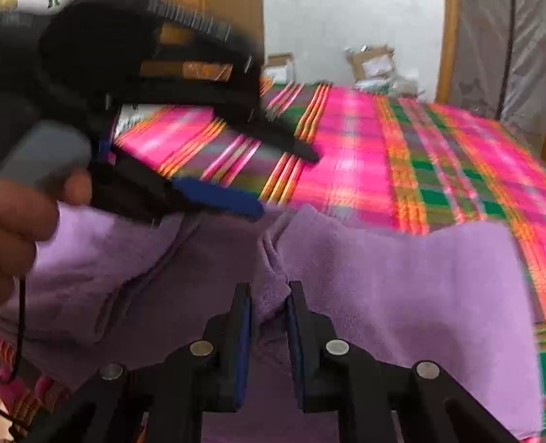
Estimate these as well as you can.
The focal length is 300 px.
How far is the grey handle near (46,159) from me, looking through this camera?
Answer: The range from the camera to the grey handle near (46,159) is 83 mm.
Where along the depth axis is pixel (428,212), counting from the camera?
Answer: By my estimate, pixel (428,212) is 266 mm from the camera.
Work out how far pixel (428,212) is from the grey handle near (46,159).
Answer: distance from pixel (428,212) to the grey handle near (46,159) is roughly 300 mm
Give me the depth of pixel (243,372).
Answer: From where the picture was taken, pixel (243,372) is about 76 mm away.
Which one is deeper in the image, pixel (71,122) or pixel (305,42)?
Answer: In terms of distance to the camera, between pixel (305,42) and pixel (71,122) the larger belongs to pixel (305,42).
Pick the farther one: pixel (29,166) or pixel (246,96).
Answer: Of pixel (29,166) and pixel (246,96), the one farther from the camera is pixel (246,96).
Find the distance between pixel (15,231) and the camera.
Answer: The estimated depth of pixel (15,231) from the camera is 77 mm.
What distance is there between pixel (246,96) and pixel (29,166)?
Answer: Pixel (29,166) lies at a distance from pixel (246,96) of about 94 mm.
